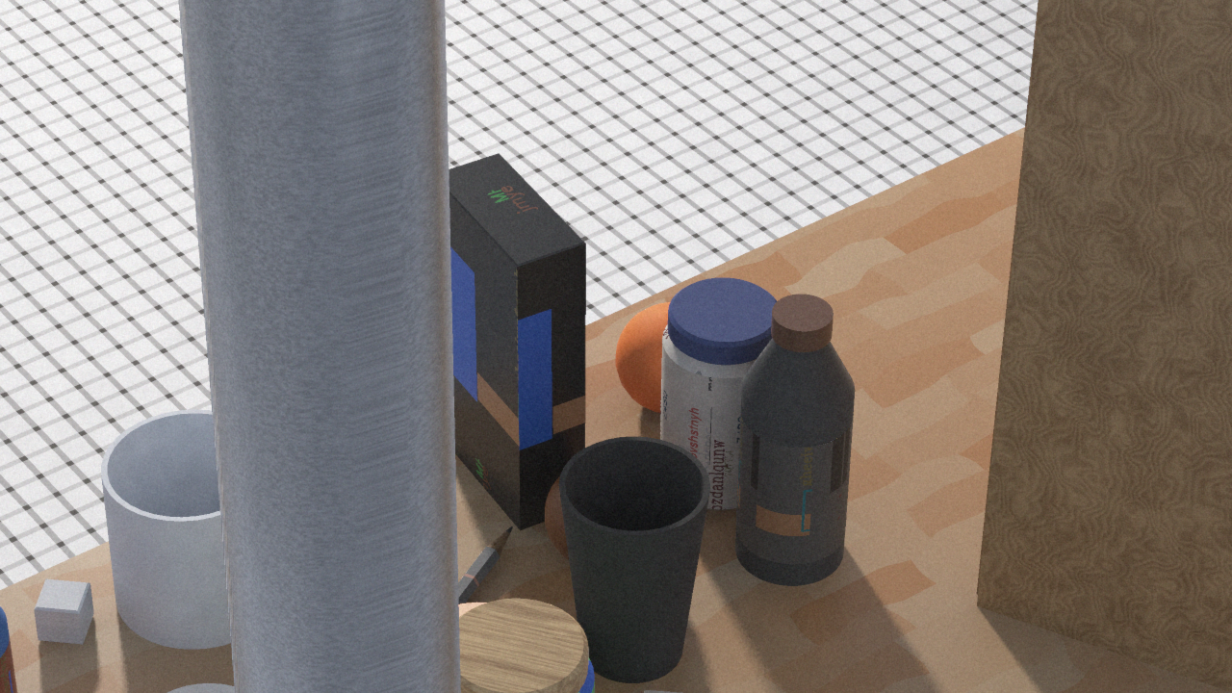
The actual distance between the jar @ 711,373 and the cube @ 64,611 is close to 0.34 m.
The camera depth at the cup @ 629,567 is 1.58 m.
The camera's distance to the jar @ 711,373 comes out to 1.68 m.
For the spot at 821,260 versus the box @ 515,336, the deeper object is the spot at 821,260.
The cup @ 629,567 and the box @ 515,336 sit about 0.14 m from each other.
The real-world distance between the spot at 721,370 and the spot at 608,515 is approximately 0.10 m.
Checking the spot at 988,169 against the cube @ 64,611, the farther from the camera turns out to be the spot at 988,169.
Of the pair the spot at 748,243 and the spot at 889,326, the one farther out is the spot at 748,243.
